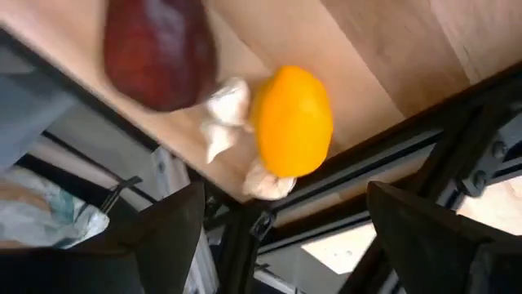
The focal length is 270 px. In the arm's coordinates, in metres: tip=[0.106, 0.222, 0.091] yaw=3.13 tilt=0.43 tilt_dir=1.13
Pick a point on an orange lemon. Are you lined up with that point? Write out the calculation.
Orange lemon: at (294, 121)
Spot straight below the gripper: (307, 98)
Offset right in the picture ≈ -0.007 m
Offset up in the picture ≈ -0.012 m
Picture right, in the arm's axes = (cos(yaw), sin(yaw)) = (cos(3.13), sin(3.13)) = (-1.000, 0.012)
Picture up, in the arm's axes = (-sin(yaw), cos(yaw)) = (-0.012, -1.000)
Move = offset right × picture right + offset up × picture up = -0.007 × (-1.000, 0.012) + (-0.012) × (-0.012, -1.000) = (0.007, 0.012) m
Target = tip + move = (0.106, 0.222) + (0.007, 0.012) = (0.113, 0.234) m
Distance to move = √(0.007² + 0.012²) = 0.014 m
Lined up (within 0.02 m)? 0.014 < 0.02, so yes
